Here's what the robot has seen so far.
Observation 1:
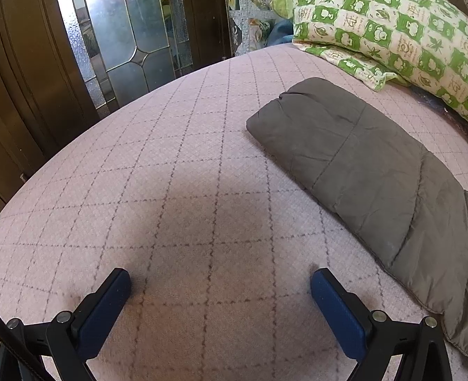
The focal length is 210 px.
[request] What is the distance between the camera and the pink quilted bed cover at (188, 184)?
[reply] Around 14.5 cm.
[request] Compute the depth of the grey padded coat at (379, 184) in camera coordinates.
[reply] Around 12.2 cm.
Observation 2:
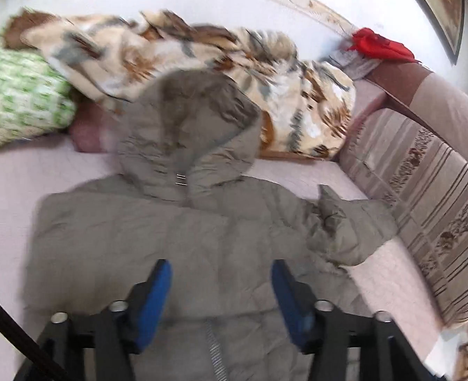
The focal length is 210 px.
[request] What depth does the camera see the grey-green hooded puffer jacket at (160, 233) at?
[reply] Around 24.1 cm.
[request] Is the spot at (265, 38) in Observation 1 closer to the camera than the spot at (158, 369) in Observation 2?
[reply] Nope.
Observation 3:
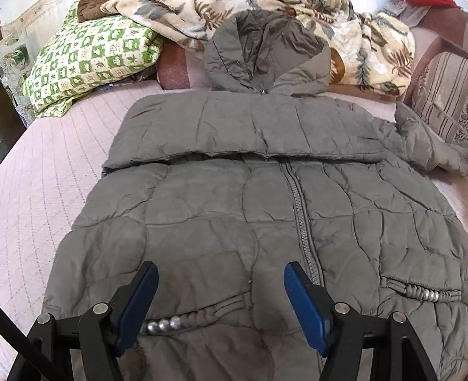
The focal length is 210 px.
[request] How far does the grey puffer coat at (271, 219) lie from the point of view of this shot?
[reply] Around 19.6 cm.
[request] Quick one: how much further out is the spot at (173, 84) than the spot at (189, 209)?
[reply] Around 34.5 cm.
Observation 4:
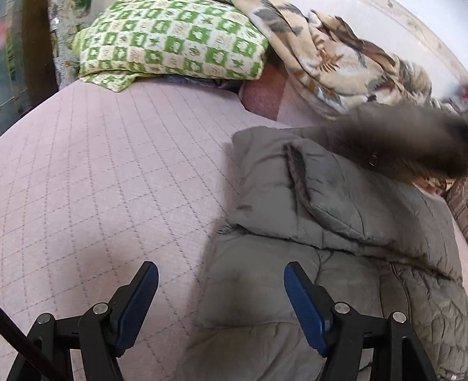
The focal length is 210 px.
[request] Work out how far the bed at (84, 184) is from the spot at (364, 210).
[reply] Around 33.8 cm.
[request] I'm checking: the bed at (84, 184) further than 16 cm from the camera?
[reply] Yep.
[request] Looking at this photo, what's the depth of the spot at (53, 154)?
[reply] Around 24.8 cm.
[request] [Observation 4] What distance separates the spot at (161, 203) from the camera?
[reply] Around 23.4 cm.
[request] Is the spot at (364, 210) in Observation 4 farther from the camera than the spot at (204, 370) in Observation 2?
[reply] Yep.
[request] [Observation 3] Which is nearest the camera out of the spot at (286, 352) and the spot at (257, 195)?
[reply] The spot at (286, 352).
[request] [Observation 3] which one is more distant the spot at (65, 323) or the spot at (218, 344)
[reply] The spot at (218, 344).
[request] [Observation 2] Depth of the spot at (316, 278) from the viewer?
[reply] Around 30.0 cm.
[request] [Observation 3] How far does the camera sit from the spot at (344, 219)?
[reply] Around 19.4 cm.
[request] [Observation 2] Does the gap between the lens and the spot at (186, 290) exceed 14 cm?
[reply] Yep.
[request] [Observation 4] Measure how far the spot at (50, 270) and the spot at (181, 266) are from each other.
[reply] Around 13.7 cm.
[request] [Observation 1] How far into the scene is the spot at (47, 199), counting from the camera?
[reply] Around 14.1 cm.
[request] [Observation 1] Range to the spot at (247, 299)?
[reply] Around 9.6 cm.
